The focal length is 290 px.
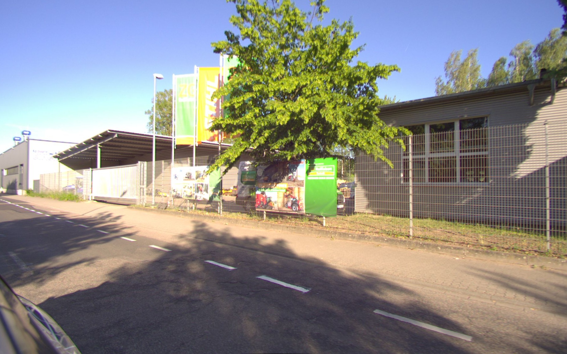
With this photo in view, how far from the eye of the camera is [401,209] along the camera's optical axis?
11675mm

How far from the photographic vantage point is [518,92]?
30.7ft

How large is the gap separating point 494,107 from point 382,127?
461cm

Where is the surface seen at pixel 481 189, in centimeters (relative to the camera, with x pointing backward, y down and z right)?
(-1000, 45, 686)

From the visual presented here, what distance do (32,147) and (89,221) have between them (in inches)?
1391

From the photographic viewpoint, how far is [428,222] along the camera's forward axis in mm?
10444

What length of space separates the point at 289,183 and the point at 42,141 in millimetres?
44447

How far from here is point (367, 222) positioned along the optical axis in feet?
34.4

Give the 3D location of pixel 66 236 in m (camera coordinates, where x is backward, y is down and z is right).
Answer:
(-9.12, 1.82, -6.59)

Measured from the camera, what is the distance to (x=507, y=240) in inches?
276

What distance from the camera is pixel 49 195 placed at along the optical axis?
3046 centimetres

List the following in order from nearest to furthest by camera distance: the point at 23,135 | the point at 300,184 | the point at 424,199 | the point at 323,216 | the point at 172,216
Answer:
the point at 323,216, the point at 300,184, the point at 424,199, the point at 172,216, the point at 23,135

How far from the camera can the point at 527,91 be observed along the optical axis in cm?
915

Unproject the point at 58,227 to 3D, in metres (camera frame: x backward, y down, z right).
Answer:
(-11.39, 1.91, -8.54)

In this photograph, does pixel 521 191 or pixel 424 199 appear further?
pixel 424 199

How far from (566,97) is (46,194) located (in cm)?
4311

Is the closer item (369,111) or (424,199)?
(369,111)

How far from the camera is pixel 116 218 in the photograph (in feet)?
48.1

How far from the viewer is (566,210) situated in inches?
338

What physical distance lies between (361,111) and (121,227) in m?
10.1

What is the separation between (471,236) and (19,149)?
182 ft

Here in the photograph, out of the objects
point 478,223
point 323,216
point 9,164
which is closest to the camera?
point 323,216

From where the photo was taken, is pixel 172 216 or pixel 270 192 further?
pixel 172 216
